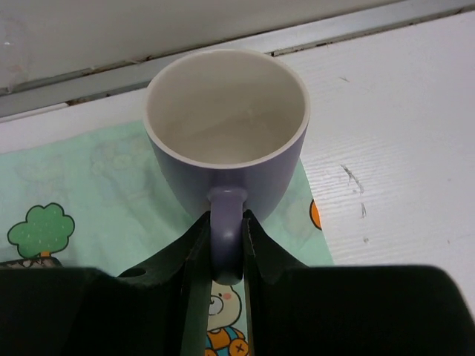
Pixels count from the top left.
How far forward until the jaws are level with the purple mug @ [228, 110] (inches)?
About 2.9 inches.
